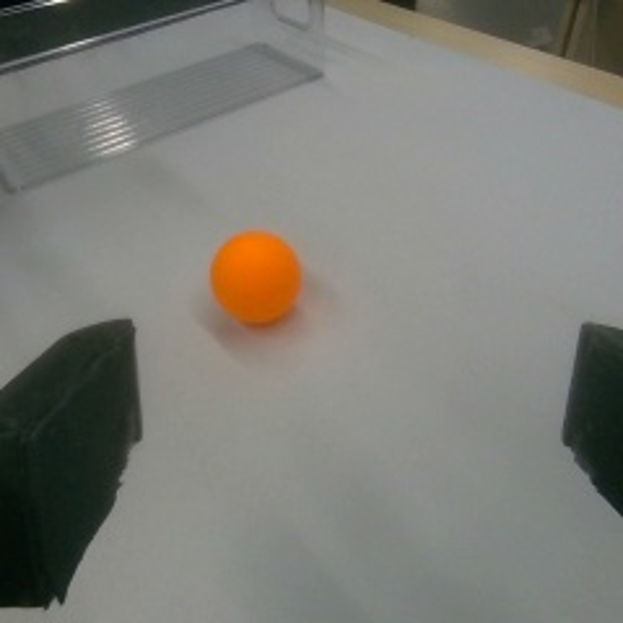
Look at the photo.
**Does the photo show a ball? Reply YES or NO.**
YES

